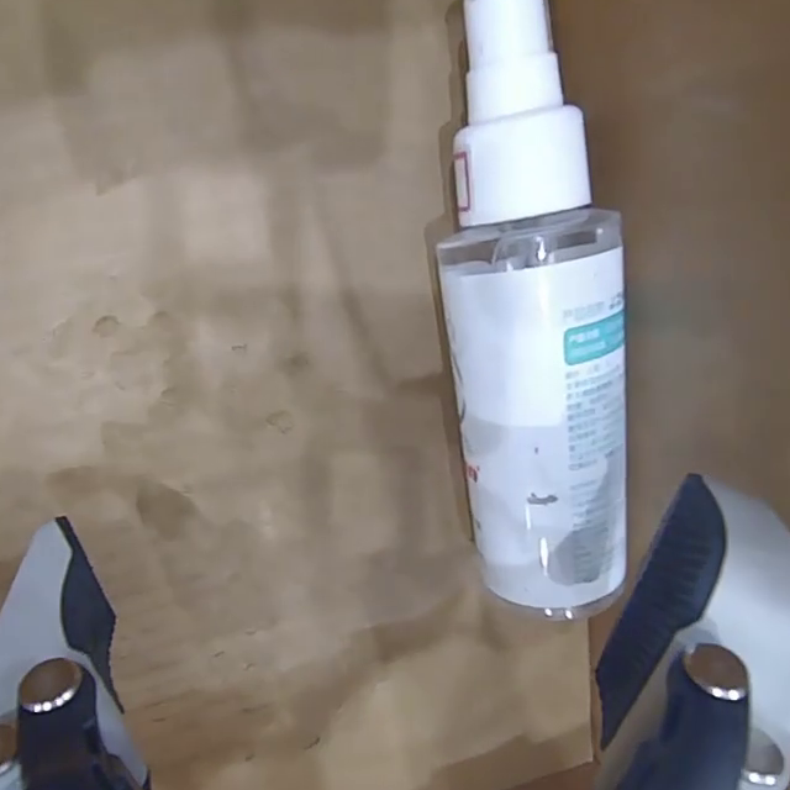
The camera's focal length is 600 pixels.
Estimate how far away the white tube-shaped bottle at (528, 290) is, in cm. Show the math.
Real size ~ 4.0 cm
Edges: (442, 294), (622, 286)
Apparent size = sqrt((622 - 442)**2 + (294 - 286)**2) = 180 px
Distance = focal length * real size / apparent size = 600 * 4.0 / 180 = 13.3 cm
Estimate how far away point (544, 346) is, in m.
0.13
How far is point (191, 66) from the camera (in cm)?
12.1
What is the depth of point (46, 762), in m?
0.07
